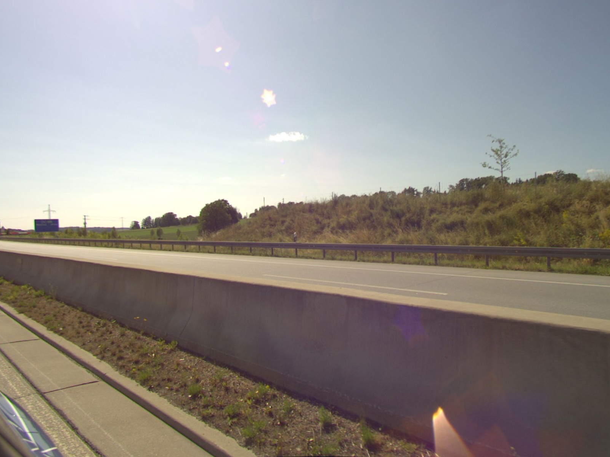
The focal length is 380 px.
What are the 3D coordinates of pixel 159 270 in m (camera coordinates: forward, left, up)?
(14.34, 5.37, -1.51)

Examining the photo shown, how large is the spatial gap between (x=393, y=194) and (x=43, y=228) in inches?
2882

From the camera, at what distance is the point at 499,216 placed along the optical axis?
734 inches

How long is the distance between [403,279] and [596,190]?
13.0 meters

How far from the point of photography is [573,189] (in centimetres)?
1815

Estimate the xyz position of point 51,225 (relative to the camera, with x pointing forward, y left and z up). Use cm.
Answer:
(7483, 4839, 62)

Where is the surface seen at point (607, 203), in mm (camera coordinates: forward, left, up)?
(16548, -13583, 1074)

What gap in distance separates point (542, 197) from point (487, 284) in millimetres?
13212

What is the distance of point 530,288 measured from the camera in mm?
8379

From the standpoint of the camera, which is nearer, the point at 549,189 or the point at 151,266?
the point at 151,266

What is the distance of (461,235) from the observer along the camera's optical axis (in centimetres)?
1896

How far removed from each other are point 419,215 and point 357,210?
467cm

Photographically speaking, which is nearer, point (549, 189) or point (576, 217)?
point (576, 217)

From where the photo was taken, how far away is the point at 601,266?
11385mm

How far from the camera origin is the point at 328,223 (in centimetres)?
2690

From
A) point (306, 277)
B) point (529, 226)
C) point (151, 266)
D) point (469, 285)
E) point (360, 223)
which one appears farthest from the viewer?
point (360, 223)

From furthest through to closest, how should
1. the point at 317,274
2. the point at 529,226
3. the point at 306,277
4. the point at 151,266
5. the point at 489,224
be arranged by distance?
the point at 489,224
the point at 529,226
the point at 151,266
the point at 317,274
the point at 306,277

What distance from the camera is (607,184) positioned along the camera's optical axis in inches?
684

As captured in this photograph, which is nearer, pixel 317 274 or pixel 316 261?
pixel 317 274

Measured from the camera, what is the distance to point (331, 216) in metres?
27.8

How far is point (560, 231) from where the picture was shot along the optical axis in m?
16.4

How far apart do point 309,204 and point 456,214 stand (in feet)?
42.6

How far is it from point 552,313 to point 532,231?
17618mm
